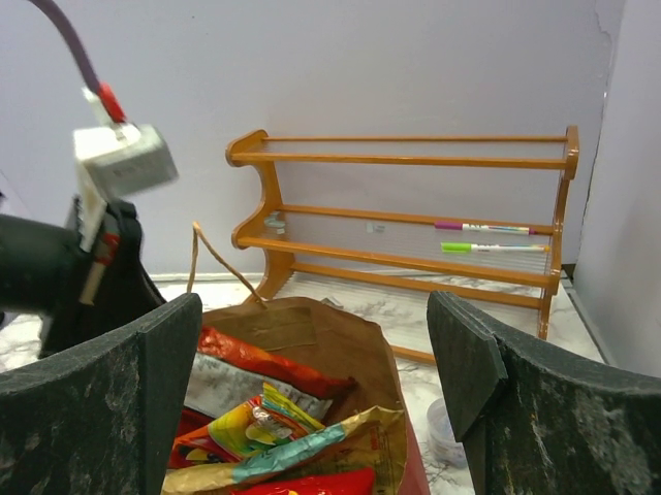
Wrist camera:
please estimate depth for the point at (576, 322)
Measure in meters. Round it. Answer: 0.64 meters
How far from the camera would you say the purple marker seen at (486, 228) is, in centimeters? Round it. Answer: 60 centimeters
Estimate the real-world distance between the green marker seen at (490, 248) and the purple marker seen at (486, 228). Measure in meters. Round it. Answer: 0.05 meters
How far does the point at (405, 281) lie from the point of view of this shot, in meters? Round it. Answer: 0.75 meters
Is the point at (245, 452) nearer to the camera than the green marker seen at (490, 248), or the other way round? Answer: The point at (245, 452)
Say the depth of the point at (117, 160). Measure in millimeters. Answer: 205 millimeters
